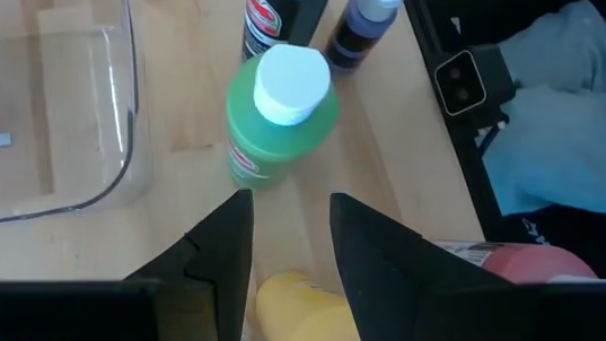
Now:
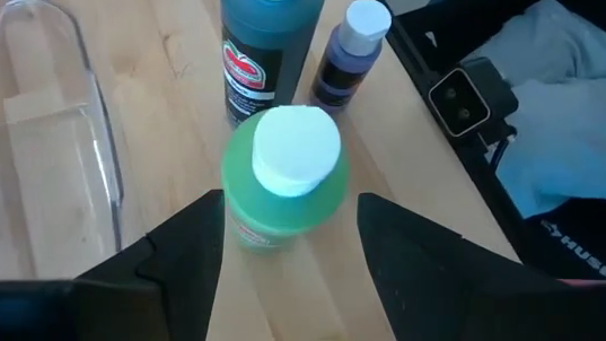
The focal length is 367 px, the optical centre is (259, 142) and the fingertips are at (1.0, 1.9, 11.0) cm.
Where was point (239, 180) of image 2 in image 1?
[241, 108]
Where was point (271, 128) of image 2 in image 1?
[274, 61]
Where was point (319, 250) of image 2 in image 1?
[303, 188]
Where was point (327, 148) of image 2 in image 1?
[318, 82]
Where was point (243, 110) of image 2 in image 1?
[256, 53]
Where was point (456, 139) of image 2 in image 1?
[451, 118]
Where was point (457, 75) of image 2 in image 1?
[464, 56]
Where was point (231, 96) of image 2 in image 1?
[248, 40]
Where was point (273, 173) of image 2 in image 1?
[271, 100]
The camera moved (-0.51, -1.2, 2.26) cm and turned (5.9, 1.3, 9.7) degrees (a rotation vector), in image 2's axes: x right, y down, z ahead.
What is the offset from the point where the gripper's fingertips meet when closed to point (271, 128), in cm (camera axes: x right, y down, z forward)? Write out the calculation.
In image 1: (274, 61)
Lens distortion: small
Without the rotation = (274, 61) rotated by (-5.9, -1.3, -9.7) degrees = (255, 99)
Disparity in y = 99 - 128 = -29 px
Pixels from centre = 99 - 142 = -43 px
Depth = (focal length * move down - pixels from centre * move ahead) / disparity = (367 * (-1.2) - (-43) * 2.26) / (-29) = (-440.4 - (-97.18)) / (-29) = -343.22 / (-29) = 11.8 cm
Right of the camera = (x - centre x) * depth / focal length = (271 - 259) * 11.8 / 367 = 0.4 cm
Down from the camera = (y - centre y) * depth / focal length = (128 - 142) * 11.8 / 367 = -0.5 cm
From the fingertips = (right, down, depth) - fingertips = (0.4, -0.5, 11.8) - (1.0, 1.9, 11.0) = (-0.6, -2.4, 0.8) cm
Would the fingertips close on that exact spot? no
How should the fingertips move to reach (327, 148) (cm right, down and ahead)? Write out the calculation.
In image 1: (318, 82)
Lens distortion: small
Without the rotation = (318, 82) rotated by (-5.9, -1.3, -9.7) degrees = (301, 112)
Disparity in y = 112 - 148 = -36 px
Pixels from centre = 112 - 142 = -30 px
Depth = (focal length * move down - pixels from centre * move ahead) / disparity = (367 * (-1.2) - (-30) * 2.26) / (-36) = (-440.4 - (-67.8)) / (-36) = -372.6 / (-36) = 10.4 cm
Right of the camera = (x - centre x) * depth / focal length = (327 - 259) * 10.4 / 367 = 1.9 cm
Down from the camera = (y - centre y) * depth / focal length = (148 - 142) * 10.4 / 367 = 0.2 cm
From the fingertips = (right, down, depth) - fingertips = (1.9, 0.2, 10.4) - (1.0, 1.9, 11.0) = (0.9, -1.7, -0.6) cm
Would the fingertips close on that exact spot? no
